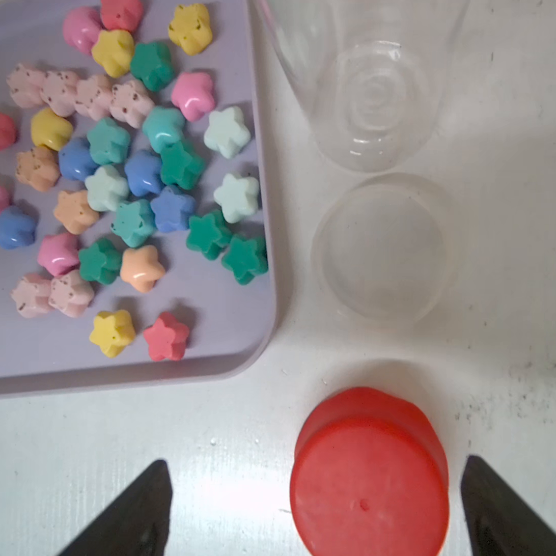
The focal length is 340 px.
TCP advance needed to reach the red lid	31 millimeters
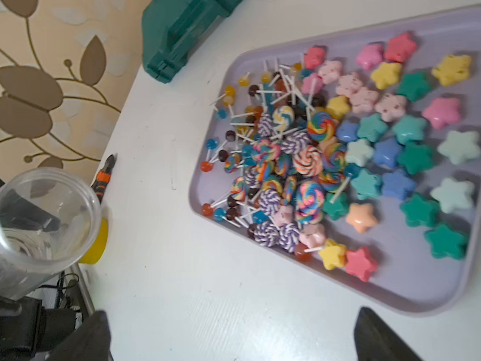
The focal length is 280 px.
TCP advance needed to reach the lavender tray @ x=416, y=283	83 millimeters
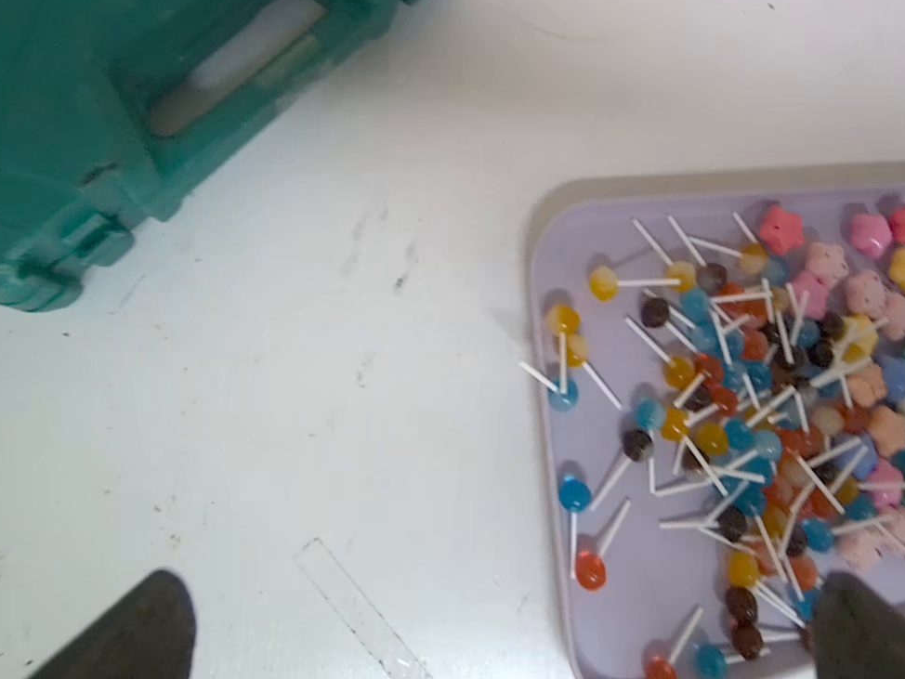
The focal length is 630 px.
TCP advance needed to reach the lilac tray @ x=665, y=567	142 millimeters
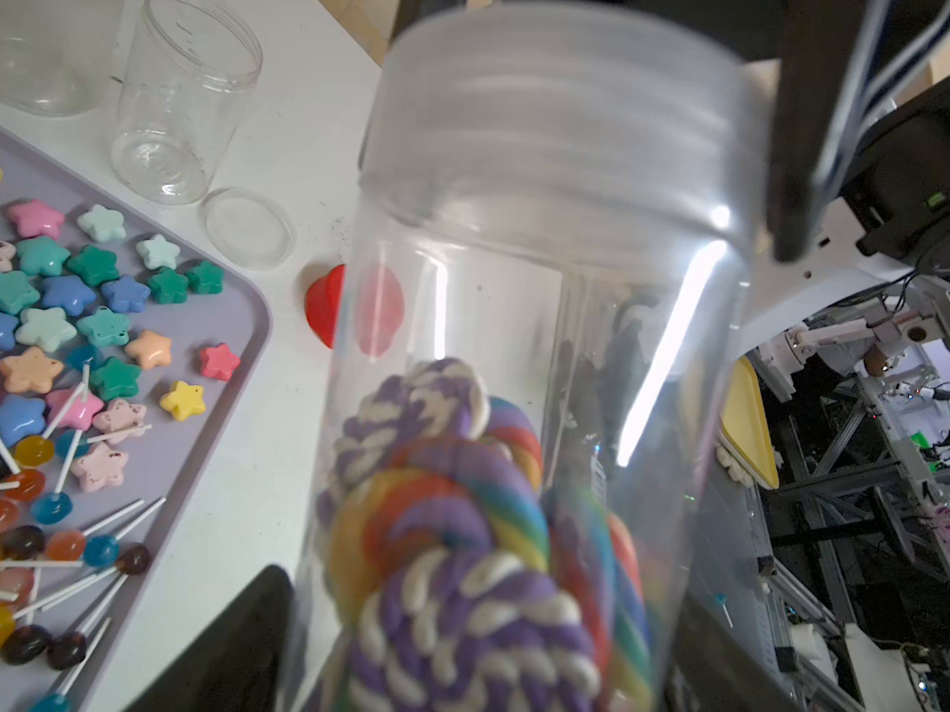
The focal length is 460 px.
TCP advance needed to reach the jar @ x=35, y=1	236 millimeters
